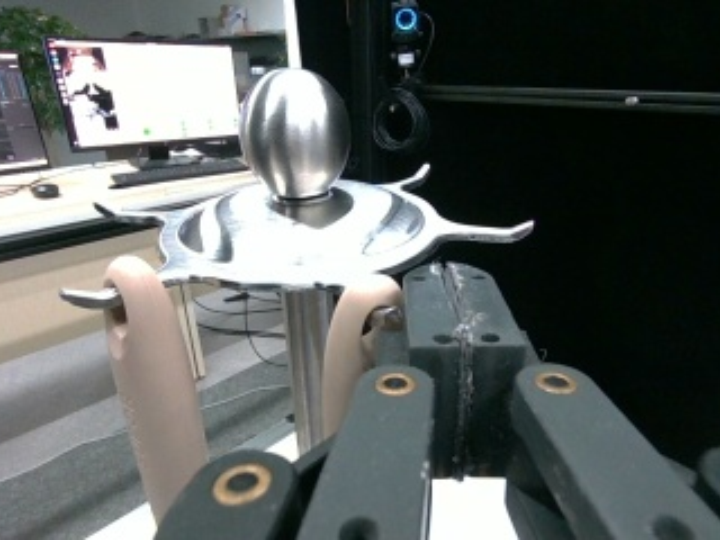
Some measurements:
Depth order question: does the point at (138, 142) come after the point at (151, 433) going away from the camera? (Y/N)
Y
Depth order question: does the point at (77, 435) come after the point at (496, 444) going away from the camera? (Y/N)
Y
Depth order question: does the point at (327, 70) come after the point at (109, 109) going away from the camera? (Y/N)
N
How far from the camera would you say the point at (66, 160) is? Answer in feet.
approx. 6.2 ft
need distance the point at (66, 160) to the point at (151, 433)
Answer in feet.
approx. 6.8 ft
